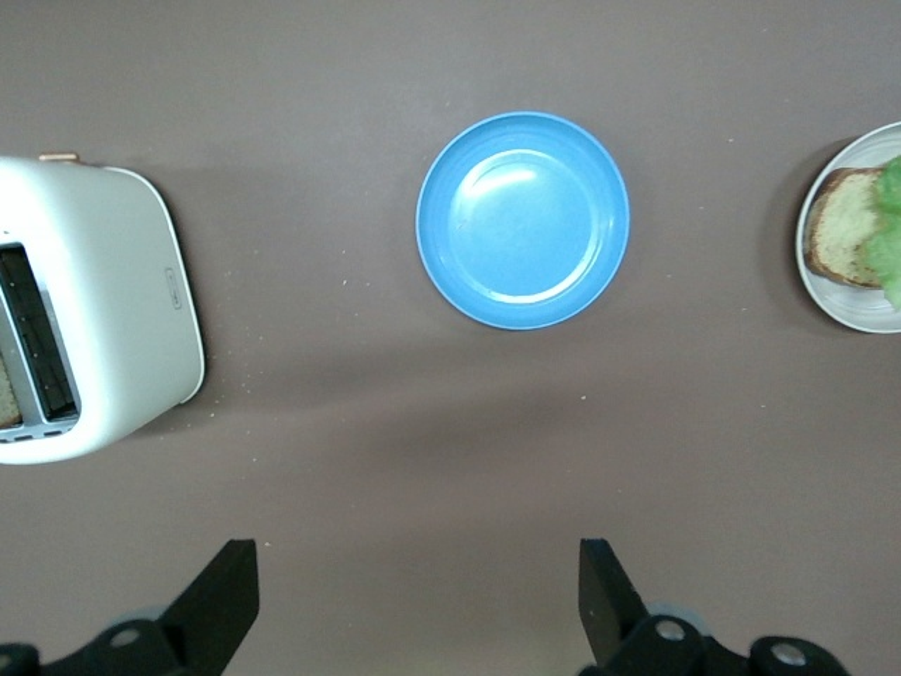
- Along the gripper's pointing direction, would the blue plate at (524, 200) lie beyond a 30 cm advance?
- Yes.
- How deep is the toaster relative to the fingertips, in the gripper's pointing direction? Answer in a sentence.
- That'd be 23.5 cm.
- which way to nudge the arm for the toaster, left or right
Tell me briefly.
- From what I can see, left.
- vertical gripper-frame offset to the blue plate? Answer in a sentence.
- Jog 16.7 cm up.
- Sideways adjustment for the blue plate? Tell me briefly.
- Something like 7.5 cm to the right.
